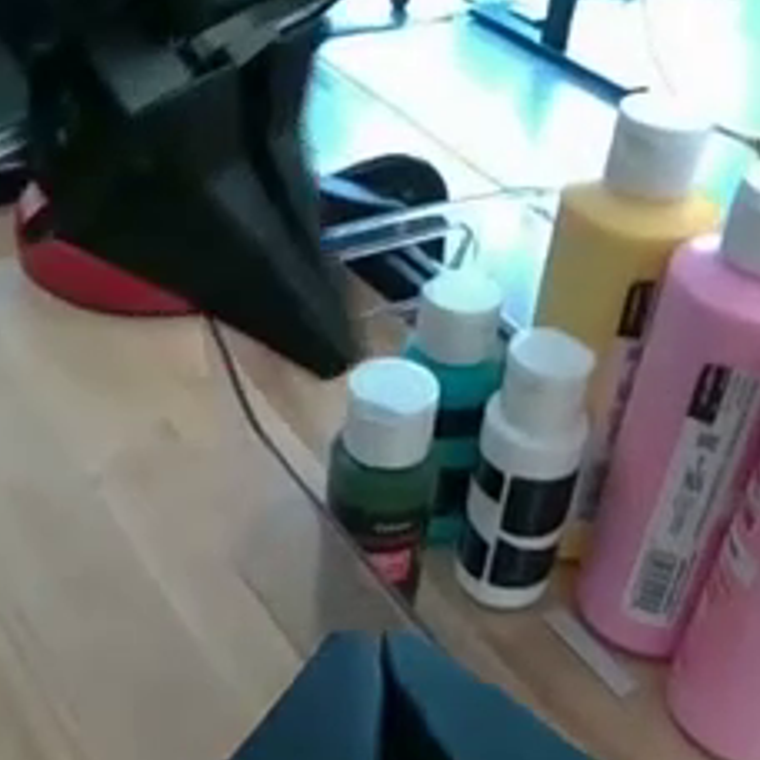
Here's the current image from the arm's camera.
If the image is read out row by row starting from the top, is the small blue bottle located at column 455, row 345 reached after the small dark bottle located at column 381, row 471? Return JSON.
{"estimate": "no"}
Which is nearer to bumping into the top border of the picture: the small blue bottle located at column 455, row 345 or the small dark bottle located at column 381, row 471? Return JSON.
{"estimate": "the small blue bottle"}
